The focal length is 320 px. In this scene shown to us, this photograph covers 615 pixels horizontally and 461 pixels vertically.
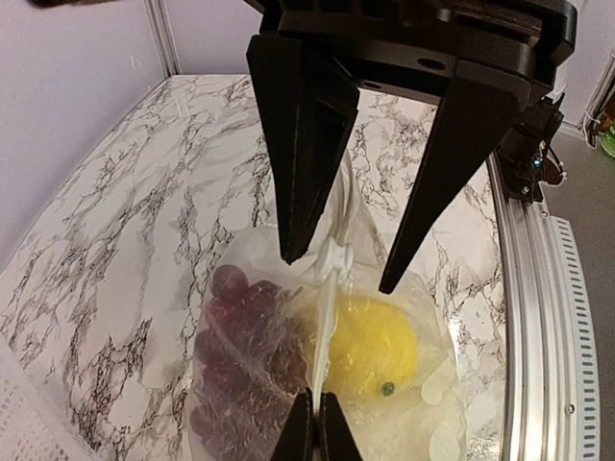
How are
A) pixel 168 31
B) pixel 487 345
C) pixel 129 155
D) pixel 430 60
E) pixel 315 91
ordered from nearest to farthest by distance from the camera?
pixel 430 60 < pixel 315 91 < pixel 487 345 < pixel 129 155 < pixel 168 31

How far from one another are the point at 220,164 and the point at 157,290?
0.214 m

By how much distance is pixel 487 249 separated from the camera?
365 millimetres

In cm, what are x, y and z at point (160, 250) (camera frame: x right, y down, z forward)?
(-19.0, 1.6, 37.4)

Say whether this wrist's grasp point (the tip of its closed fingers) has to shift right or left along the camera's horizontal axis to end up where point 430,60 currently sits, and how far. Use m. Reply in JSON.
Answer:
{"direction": "right", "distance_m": 0.032}

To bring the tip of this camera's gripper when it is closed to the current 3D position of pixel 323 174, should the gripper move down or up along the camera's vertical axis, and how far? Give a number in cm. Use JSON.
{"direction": "up", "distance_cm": 7.8}

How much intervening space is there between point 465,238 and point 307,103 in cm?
34.2

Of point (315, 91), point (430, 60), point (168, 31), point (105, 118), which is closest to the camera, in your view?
point (430, 60)

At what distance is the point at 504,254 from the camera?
36.0cm

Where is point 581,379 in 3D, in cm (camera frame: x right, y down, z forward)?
(30.3, 16.1, 25.4)

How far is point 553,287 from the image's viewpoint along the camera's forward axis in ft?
1.069

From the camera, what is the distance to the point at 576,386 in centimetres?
25.1

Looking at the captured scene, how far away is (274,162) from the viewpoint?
0.335 feet

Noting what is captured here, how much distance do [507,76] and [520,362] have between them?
32.2cm

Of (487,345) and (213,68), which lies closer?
(487,345)

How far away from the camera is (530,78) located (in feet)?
0.225

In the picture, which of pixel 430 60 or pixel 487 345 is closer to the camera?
pixel 430 60

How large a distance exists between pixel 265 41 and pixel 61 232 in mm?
489

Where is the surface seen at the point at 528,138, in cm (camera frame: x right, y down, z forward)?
(31.9, -14.6, 39.3)

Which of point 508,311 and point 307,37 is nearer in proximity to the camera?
point 307,37

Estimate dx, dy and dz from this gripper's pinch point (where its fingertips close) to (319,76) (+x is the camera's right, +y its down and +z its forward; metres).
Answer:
(0.001, -0.106, 0.005)

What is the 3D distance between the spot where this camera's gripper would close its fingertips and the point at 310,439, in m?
0.022

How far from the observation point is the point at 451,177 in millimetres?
83

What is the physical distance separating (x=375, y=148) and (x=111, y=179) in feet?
1.412

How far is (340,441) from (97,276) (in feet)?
1.323

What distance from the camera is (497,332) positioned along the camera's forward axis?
300mm

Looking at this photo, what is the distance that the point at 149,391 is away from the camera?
0.892ft
